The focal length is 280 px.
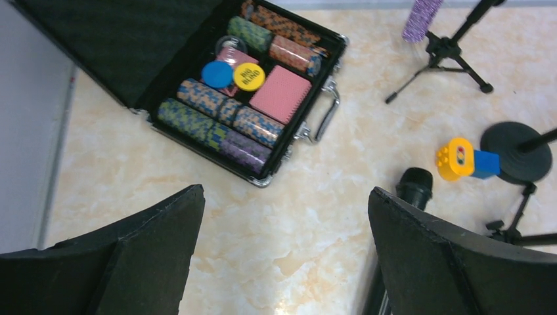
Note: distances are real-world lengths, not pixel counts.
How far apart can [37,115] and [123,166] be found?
172 mm

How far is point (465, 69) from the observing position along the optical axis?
18.80 inches

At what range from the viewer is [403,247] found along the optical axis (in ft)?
0.339

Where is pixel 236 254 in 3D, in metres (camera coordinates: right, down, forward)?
(-0.064, 0.133, 0.390)

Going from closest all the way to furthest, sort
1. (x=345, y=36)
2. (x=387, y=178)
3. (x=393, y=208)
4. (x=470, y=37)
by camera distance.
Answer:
(x=393, y=208)
(x=387, y=178)
(x=345, y=36)
(x=470, y=37)

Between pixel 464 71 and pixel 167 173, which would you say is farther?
pixel 464 71

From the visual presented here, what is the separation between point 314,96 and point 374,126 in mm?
115

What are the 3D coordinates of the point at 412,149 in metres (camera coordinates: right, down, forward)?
(0.211, -0.013, 0.460)

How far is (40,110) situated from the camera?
452 millimetres

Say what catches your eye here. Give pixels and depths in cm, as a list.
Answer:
- open poker chip case (98, 46): 33.4 cm
- black microphone (415, 186): 38.8 cm

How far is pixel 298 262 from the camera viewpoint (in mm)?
391

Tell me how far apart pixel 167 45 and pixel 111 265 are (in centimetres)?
42.1

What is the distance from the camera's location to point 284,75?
467 millimetres

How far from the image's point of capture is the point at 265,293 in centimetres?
37.5

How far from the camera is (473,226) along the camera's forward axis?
422mm

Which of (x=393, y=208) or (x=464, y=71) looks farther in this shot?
(x=464, y=71)

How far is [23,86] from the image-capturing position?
427mm

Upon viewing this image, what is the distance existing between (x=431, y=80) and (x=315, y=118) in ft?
0.762
